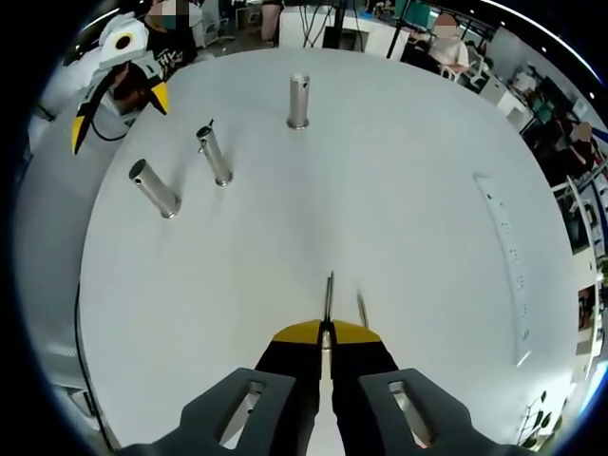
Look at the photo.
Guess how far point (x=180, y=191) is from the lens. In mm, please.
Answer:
172 millimetres
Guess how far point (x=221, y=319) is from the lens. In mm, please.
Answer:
134 millimetres
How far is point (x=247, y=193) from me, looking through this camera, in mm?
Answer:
177 millimetres
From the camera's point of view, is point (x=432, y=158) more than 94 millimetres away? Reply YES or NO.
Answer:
YES
